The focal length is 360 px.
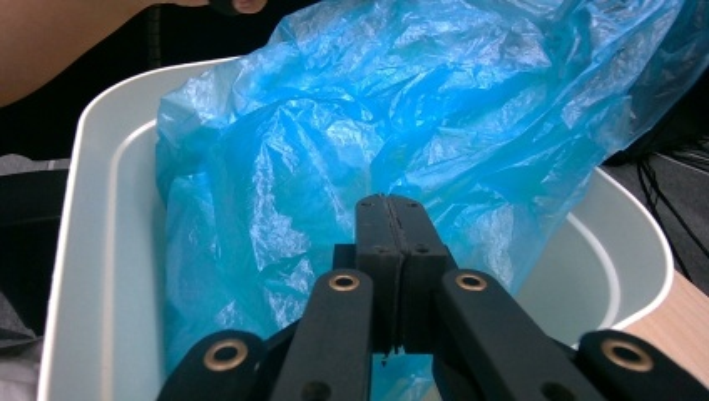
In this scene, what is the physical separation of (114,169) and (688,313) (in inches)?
23.45

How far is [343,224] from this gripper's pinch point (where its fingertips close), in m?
0.044

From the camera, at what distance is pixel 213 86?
177 millimetres

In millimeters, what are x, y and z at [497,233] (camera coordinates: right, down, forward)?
(61, 13, 153)

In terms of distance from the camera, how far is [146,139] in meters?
0.181

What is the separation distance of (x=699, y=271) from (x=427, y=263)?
1.696 metres

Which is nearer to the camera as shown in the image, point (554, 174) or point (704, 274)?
point (554, 174)

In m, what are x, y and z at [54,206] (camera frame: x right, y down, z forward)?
(-0.335, 0.005, 0.404)

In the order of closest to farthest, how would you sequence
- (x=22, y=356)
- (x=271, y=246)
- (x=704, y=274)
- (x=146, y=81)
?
1. (x=271, y=246)
2. (x=146, y=81)
3. (x=22, y=356)
4. (x=704, y=274)

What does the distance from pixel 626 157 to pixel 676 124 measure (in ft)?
0.722

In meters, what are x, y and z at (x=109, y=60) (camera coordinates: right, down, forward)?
(-0.745, -0.431, 1.102)

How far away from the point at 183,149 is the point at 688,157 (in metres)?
2.267

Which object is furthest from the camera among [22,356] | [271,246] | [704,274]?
[704,274]

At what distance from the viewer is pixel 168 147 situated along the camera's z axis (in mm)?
176

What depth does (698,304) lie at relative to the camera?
44.3 centimetres

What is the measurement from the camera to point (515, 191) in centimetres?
15.9

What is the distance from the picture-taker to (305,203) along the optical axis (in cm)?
15.7

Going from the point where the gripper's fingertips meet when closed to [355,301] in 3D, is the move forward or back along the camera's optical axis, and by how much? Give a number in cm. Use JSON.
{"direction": "back", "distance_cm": 4.3}

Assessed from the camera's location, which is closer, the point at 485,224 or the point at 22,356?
the point at 485,224

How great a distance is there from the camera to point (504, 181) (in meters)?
0.159

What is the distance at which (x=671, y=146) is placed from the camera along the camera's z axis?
1.676 metres

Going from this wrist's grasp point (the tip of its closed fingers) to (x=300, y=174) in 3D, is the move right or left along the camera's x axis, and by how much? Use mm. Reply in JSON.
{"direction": "left", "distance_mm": 32}

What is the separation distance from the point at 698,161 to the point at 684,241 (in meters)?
0.607

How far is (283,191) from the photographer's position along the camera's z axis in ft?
0.519

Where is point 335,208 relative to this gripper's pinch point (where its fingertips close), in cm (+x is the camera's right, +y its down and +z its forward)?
(-1.7, -0.5, 4.5)

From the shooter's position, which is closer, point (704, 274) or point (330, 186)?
point (330, 186)

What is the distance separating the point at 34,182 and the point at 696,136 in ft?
7.883
